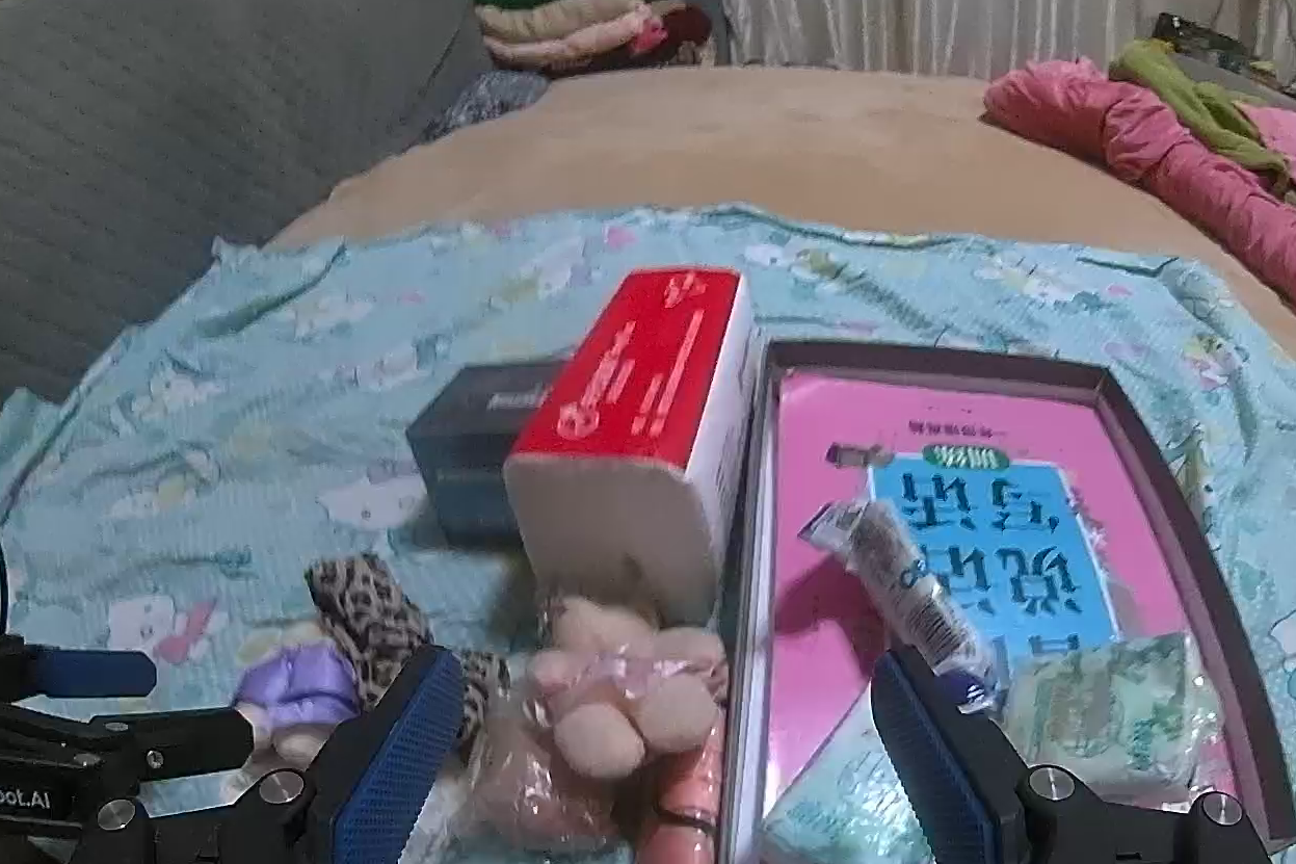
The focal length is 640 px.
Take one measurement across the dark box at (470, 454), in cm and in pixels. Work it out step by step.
Actual size ≈ 9.9 cm
Edges: (450, 546), (492, 363)
Apparent size = √((492 - 450)² + (546 - 363)²) = 188 px
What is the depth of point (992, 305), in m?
0.45
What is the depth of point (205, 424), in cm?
40.6
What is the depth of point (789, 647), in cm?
24.8
